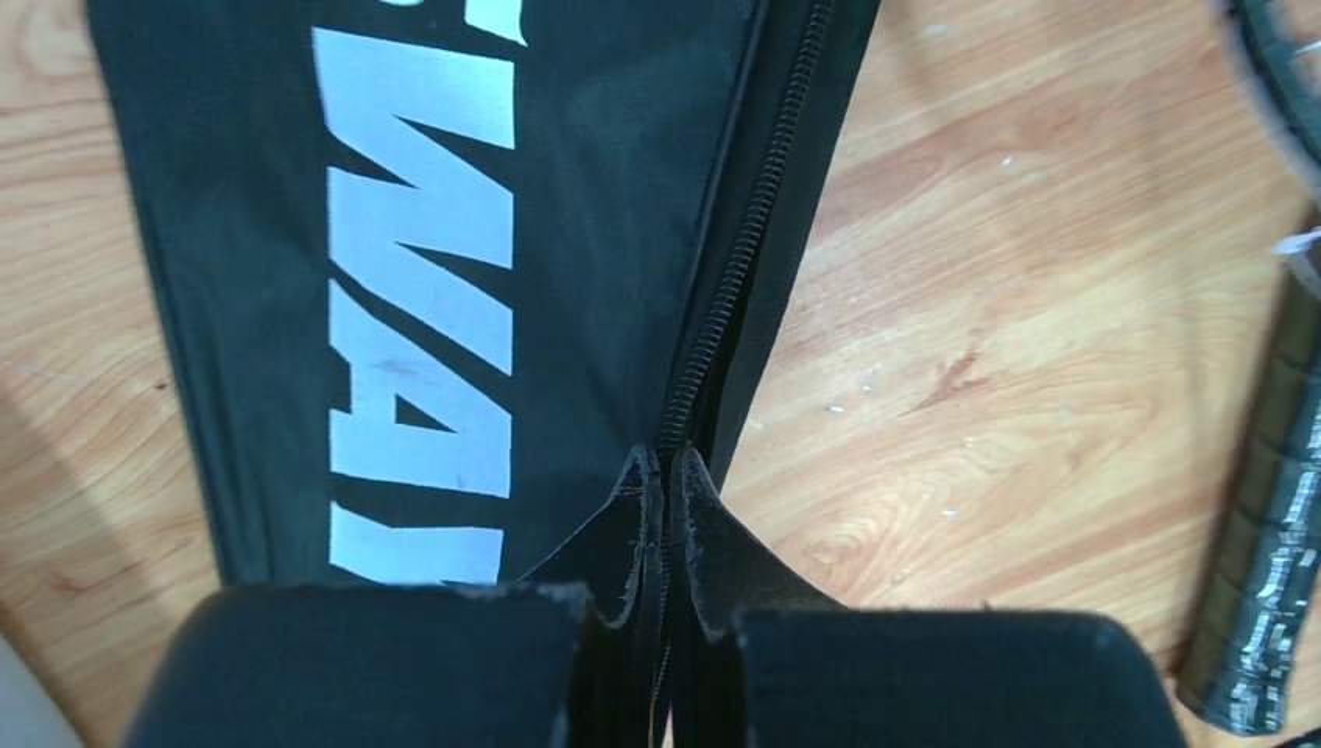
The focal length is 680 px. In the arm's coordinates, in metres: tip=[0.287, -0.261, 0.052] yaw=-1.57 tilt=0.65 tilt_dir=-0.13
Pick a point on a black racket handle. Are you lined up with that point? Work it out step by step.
Black racket handle: pixel (1268, 552)
Spot straight below the gripper: (655, 420)
Gap right in the picture ≈ 0.194 m
Gap up in the picture ≈ -0.046 m
Picture right, in the arm's axes = (cos(yaw), sin(yaw)) = (cos(-1.57), sin(-1.57)) = (0.001, -1.000)
Picture up, in the arm's axes = (-sin(yaw), cos(yaw)) = (1.000, 0.001)
Move = gap right · picture right + gap up · picture up = 0.194 · (0.001, -1.000) + (-0.046) · (1.000, 0.001) = (-0.046, -0.194) m
Goal = tip + move = (0.287, -0.261) + (-0.046, -0.194) = (0.241, -0.455) m
Distance to move = √((-0.046)² + (-0.194)²) = 0.199 m
Lined up (within 0.02 m)? 0.199 ≥ 0.02, so no
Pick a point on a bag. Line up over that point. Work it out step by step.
Bag: pixel (474, 195)
Spot straight below the gripper: (655, 420)
Gap right in the picture ≈ -0.044 m
Gap up in the picture ≈ 0.057 m
Picture right, in the arm's axes = (cos(yaw), sin(yaw)) = (cos(-1.57), sin(-1.57)) = (0.001, -1.000)
Picture up, in the arm's axes = (-sin(yaw), cos(yaw)) = (1.000, 0.001)
Move = gap right · picture right + gap up · picture up = -0.044 · (0.001, -1.000) + 0.057 · (1.000, 0.001) = (0.057, 0.044) m
Goal = tip + move = (0.287, -0.261) + (0.057, 0.044) = (0.344, -0.217) m
Distance to move = √(0.057² + 0.044²) = 0.072 m
Already lined up (within 0.02 m)? 0.072 ≥ 0.02, so no
